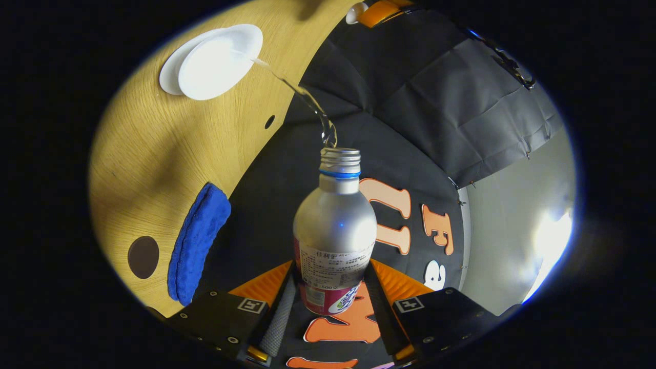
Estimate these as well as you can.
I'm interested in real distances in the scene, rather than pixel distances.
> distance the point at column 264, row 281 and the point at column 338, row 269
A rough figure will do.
Roughly 6 centimetres
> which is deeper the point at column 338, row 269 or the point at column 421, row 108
The point at column 421, row 108
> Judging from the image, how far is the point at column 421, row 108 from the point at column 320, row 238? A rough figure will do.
Roughly 92 centimetres
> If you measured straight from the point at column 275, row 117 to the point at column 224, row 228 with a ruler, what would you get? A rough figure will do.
Roughly 44 centimetres
